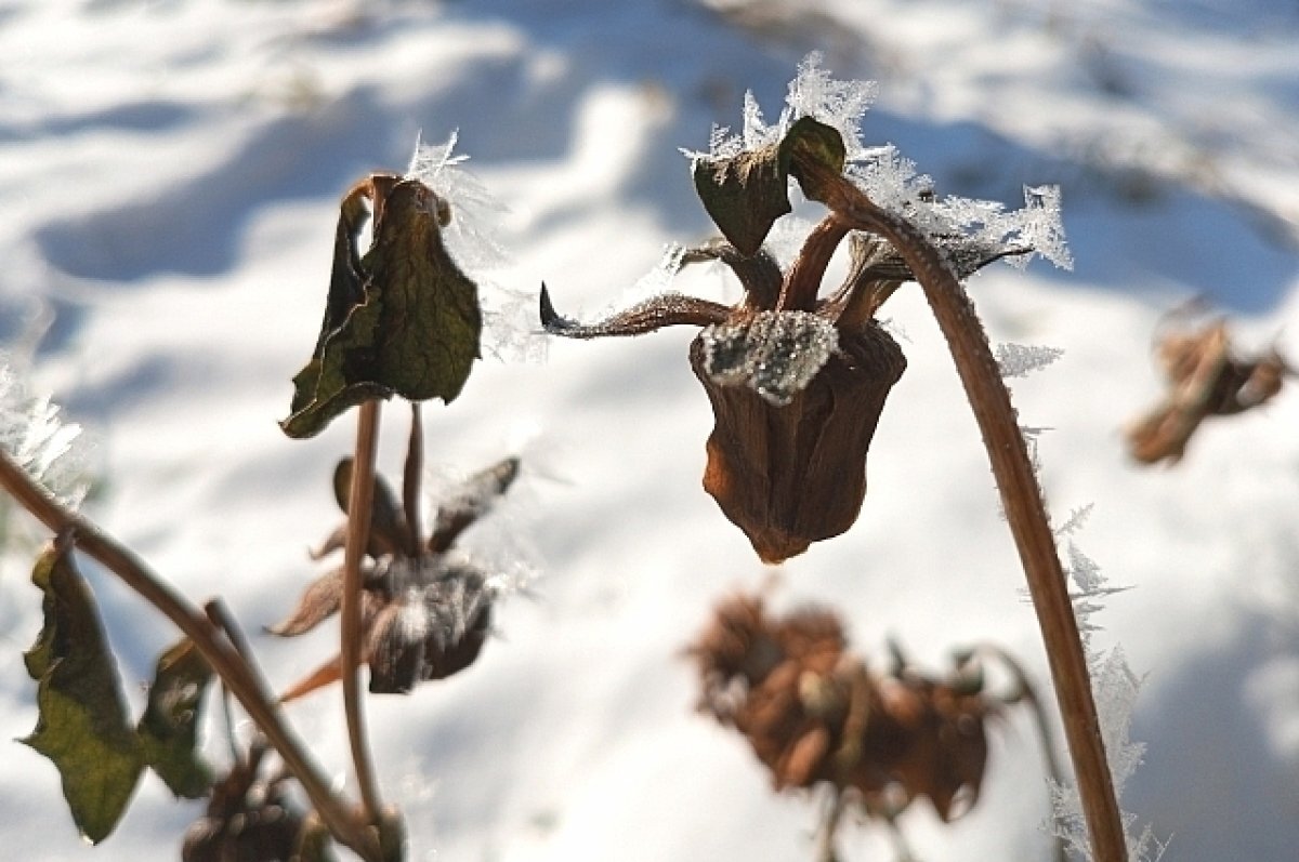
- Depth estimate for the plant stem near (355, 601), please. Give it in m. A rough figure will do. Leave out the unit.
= 0.23
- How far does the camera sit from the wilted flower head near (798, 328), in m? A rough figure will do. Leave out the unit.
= 0.19
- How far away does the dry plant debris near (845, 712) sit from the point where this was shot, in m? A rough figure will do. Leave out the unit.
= 0.31
